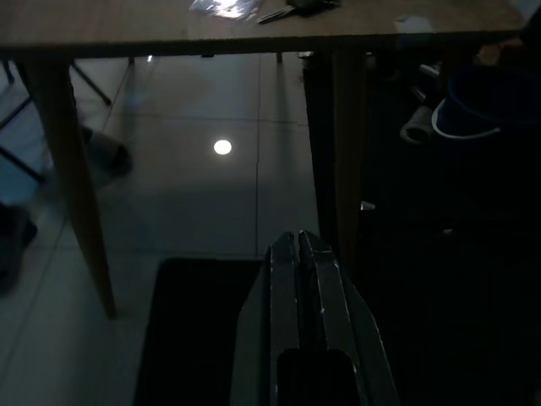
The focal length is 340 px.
### Under 30 cm from the camera, the surface at (x=342, y=162)?
no

### Under 3.6 cm from the camera, the surface at (x=359, y=367)?
no

### Under 10 cm from the camera, the surface at (x=258, y=337)?
yes

### Under 10 cm from the camera, the surface at (x=341, y=323)?
yes

### Under 20 cm from the camera, the surface at (x=277, y=283)?
yes

### Under 130 cm from the camera, the surface at (x=117, y=335)?
yes

